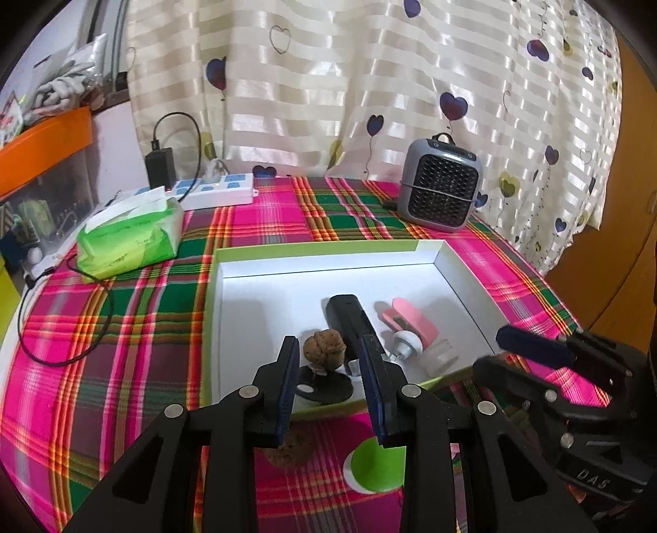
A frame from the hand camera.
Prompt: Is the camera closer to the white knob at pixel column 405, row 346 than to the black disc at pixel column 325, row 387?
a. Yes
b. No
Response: b

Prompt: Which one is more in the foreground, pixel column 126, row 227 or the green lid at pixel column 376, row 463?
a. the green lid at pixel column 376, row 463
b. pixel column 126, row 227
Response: a

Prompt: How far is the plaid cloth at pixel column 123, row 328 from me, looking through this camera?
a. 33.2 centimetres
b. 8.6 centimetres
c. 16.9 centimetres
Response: c

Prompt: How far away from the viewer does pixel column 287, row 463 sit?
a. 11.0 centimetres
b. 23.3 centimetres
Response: a

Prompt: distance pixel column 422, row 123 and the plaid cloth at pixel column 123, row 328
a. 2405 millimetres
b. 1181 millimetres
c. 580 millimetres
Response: c

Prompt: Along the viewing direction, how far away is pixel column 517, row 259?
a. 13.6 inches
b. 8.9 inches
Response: a

